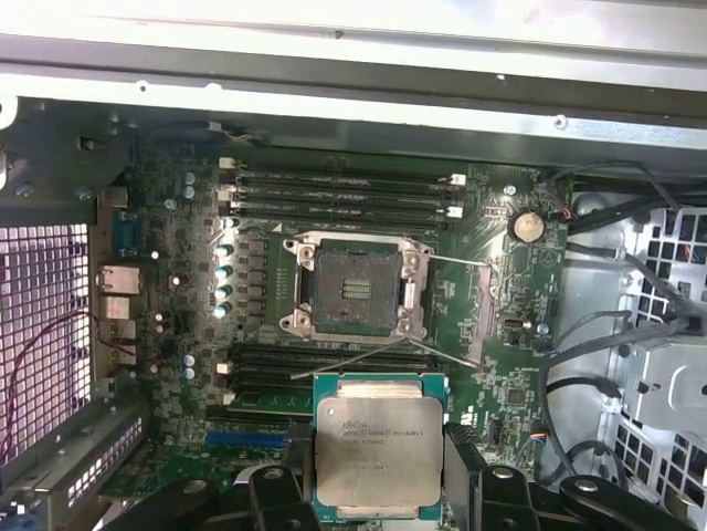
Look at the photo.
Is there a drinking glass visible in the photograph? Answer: No, there is no drinking glass visible in the photograph.
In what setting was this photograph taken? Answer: The photograph shows the interior of an open metal computer case containing a green circuit board.
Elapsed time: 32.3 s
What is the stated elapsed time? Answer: The stated elapsed time is 32.3 s.
How far away from the viewer does the socket seen at [354, 290] sit in cm? Answer: Depth: 30.5 centimetres.
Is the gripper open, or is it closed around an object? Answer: Closed around an object
Tell me by how much the spot at pixel [372, 19] is farther from the camera than the spot at pixel [71, 509]. (in cm) Answer: The spot at pixel [372, 19] is 8.3 centimetres farther back.
Can you tell how far the cpu seen at [378, 444] is from the camera in cm? Answer: About 15.0 centimetres from the camera.
